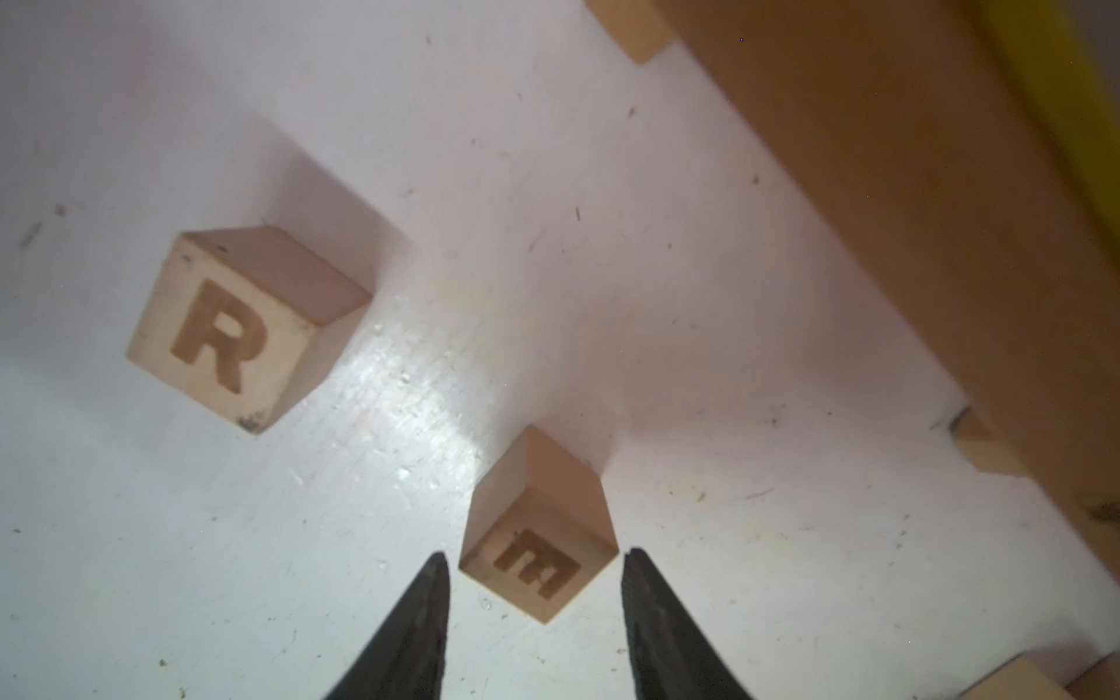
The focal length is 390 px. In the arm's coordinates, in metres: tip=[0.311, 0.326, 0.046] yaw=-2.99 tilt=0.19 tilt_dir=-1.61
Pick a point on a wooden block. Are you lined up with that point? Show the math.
Wooden block: pixel (538, 543)
Where the gripper would land: (545, 565)
Gap right in the picture ≈ -0.002 m
Gap up in the picture ≈ 0.006 m
Picture right, in the arm's axes = (cos(yaw), sin(yaw)) = (cos(-2.99), sin(-2.99)) = (-0.989, -0.151)
Picture up, in the arm's axes = (-sin(yaw), cos(yaw)) = (0.151, -0.989)
Move = gap right × picture right + gap up × picture up = -0.002 × (-0.989, -0.151) + 0.006 × (0.151, -0.989) = (0.003, -0.006) m
Goal = tip + move = (0.311, 0.326) + (0.003, -0.006) = (0.314, 0.320) m
Distance to move = √(0.003² + (-0.006)²) = 0.007 m
Lined up (within 0.02 m)? 0.007 < 0.02, so yes
